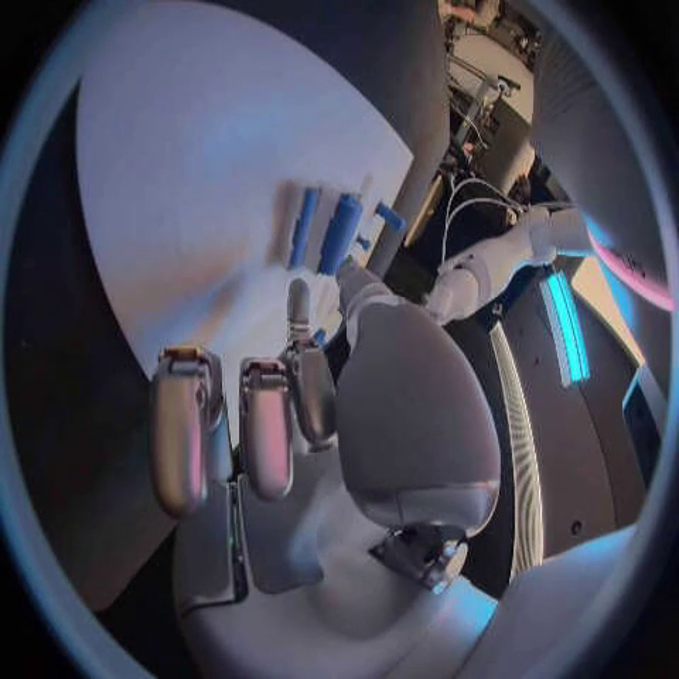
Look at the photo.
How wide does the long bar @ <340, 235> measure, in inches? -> 1.0
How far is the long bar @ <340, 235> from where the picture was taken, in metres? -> 0.150
